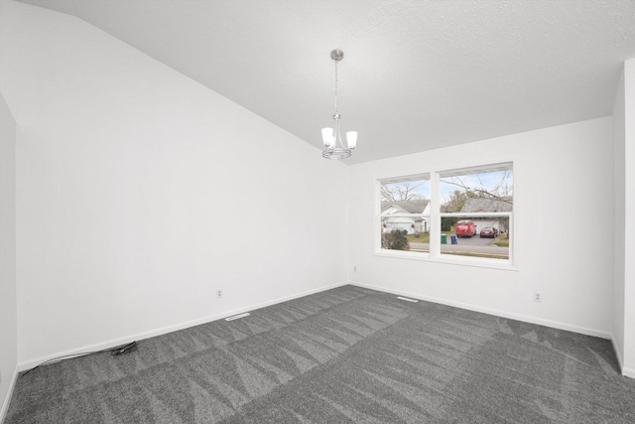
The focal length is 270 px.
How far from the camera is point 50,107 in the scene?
2.58 meters

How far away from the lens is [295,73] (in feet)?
10.2

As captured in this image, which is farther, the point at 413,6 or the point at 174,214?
the point at 174,214

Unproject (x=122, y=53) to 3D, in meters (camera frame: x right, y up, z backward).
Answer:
(-2.12, 1.73, -2.98)

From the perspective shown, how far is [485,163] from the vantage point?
12.5ft

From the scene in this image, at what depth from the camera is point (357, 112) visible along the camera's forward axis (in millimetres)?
3641

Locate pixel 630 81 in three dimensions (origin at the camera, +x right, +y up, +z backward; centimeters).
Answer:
(252, 105, -220)

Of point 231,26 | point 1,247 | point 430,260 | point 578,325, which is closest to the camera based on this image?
point 1,247

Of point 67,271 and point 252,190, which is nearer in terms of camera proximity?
point 67,271

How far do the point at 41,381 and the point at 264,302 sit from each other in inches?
93.9

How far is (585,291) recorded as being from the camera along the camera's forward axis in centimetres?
310

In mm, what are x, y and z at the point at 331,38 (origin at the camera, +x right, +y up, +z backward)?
(133, 1601, -2525)

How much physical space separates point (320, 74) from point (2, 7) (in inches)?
114

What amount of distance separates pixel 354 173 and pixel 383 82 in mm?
2560

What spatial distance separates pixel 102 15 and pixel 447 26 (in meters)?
3.20

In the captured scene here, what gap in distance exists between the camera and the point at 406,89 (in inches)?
121

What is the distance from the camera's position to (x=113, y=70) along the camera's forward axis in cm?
292

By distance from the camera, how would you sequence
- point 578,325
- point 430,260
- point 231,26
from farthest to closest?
point 430,260
point 578,325
point 231,26

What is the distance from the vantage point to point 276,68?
306 centimetres

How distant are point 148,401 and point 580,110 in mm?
4802

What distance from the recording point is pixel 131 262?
9.75ft

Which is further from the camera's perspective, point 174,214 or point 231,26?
point 174,214

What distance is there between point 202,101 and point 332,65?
1800mm
